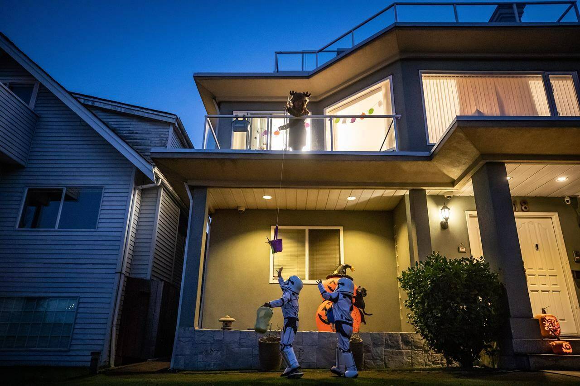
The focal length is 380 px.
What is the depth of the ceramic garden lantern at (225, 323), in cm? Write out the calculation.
Endpoints: (218, 320), (235, 320)
True size ≈ 32.2 cm
Apparent size = 235 - 218 = 17 px
Distance = focal length × true size / apparent size = 380 × 32.2 / 17 = 719.8 cm
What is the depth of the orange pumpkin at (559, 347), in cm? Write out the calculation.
Endpoints: (550, 347), (572, 347)
True size ≈ 31.2 cm
Apparent size = 572 - 550 = 22 px
Distance = focal length × true size / apparent size = 380 × 31.2 / 22 = 538.9 cm
